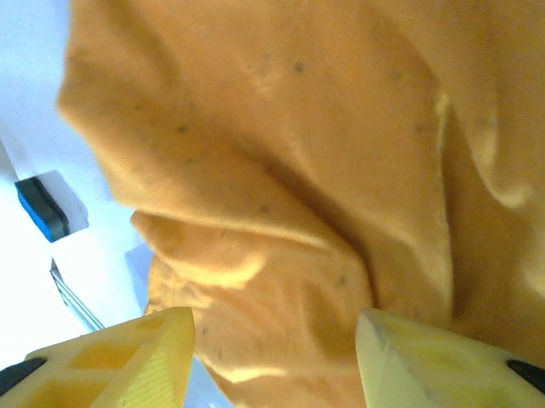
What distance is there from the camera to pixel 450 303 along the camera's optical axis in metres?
0.090

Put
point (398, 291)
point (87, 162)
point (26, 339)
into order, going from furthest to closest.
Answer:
point (26, 339)
point (87, 162)
point (398, 291)

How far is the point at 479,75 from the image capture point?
66 mm

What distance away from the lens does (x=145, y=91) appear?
0.394 ft

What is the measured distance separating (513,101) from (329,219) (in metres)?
0.057

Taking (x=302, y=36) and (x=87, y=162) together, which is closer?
(x=302, y=36)

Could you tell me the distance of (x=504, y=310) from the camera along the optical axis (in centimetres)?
8.1

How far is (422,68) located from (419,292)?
0.060 metres

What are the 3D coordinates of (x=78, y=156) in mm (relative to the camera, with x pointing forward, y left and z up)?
(240, 139, 34)

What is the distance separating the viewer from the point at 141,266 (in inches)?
9.75

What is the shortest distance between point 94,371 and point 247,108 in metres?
0.083

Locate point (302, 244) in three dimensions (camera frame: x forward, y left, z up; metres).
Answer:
(0.111, -0.011, -0.013)

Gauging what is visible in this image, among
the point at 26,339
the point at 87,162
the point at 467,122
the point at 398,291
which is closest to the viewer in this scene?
the point at 467,122

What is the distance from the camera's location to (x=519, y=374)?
6.0cm

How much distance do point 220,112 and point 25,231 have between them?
53.1 cm

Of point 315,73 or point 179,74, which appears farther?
point 179,74

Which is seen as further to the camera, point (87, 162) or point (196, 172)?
point (87, 162)

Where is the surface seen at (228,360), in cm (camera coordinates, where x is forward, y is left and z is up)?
(19.0, 2.4, -8.9)

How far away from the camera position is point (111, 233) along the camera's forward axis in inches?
10.32

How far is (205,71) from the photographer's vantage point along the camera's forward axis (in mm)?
114

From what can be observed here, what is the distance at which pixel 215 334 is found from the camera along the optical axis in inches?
7.89

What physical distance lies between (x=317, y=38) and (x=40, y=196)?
1.185ft

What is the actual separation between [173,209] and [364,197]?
0.208ft
